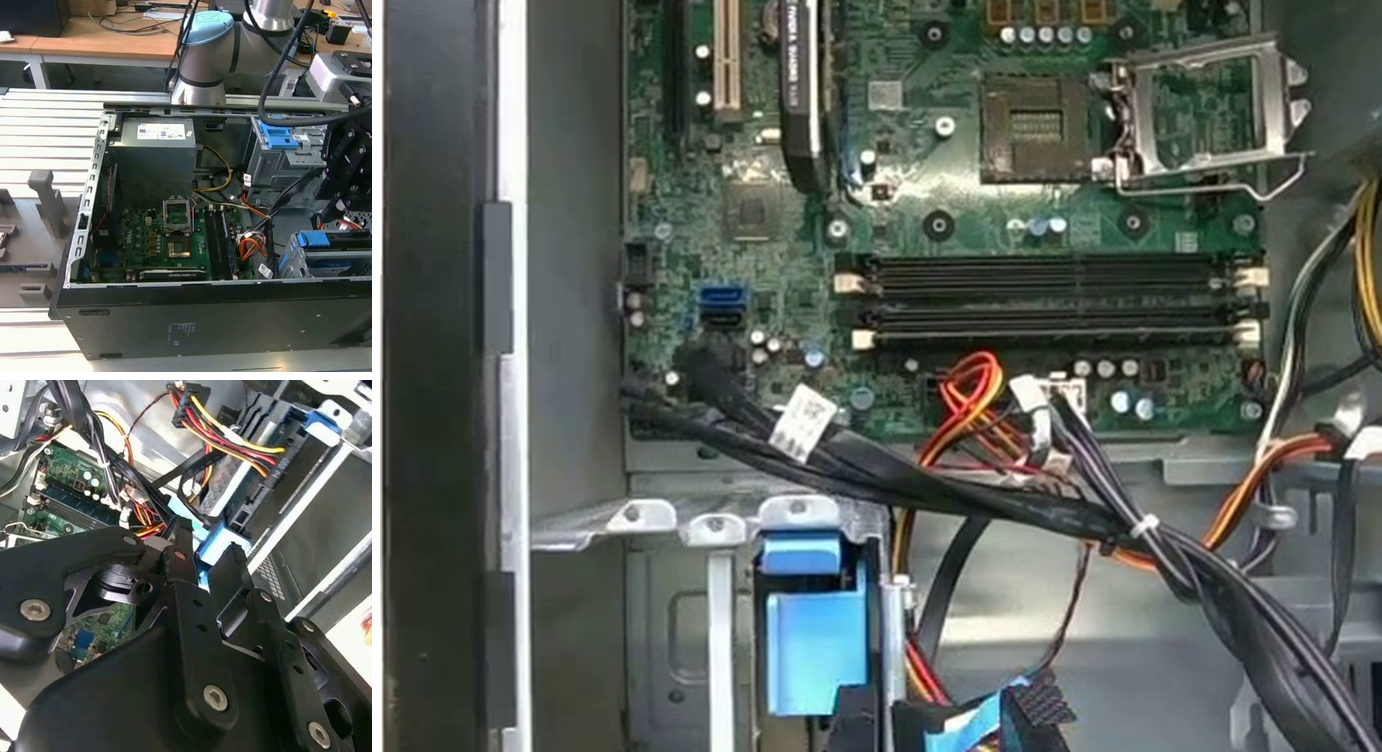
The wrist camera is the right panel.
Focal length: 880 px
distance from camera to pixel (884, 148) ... 0.335 m
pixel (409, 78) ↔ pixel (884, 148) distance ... 0.187 m
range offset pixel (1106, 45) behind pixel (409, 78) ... 0.163 m
